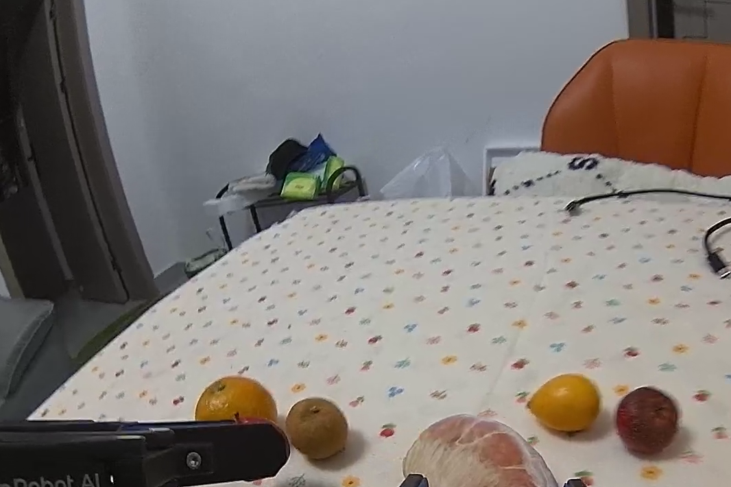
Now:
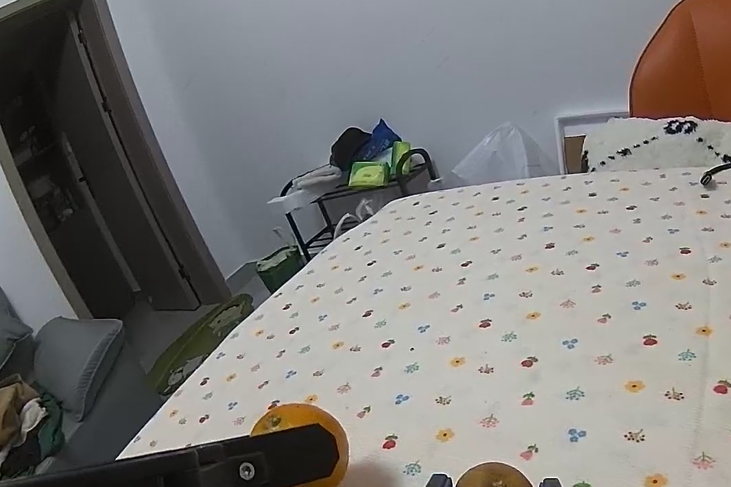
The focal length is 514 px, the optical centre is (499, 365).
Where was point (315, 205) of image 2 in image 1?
[248, 211]
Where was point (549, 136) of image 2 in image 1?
[477, 165]
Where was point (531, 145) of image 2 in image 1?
[457, 172]
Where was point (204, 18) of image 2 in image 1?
[169, 13]
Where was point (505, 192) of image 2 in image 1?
[399, 208]
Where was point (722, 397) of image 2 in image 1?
[517, 371]
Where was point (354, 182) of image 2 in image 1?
[286, 192]
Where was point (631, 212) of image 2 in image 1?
[497, 231]
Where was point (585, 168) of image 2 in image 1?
[489, 194]
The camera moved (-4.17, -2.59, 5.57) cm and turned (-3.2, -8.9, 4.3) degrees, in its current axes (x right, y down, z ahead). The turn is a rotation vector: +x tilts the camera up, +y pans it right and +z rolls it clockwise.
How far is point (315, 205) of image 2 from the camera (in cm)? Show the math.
Match in image 1: (248, 211)
Lens distortion: too large to triangulate
Depth ≈ 186.3 cm
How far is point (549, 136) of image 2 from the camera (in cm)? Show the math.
Match in image 1: (477, 165)
Lens distortion: too large to triangulate
Depth ≈ 158.6 cm
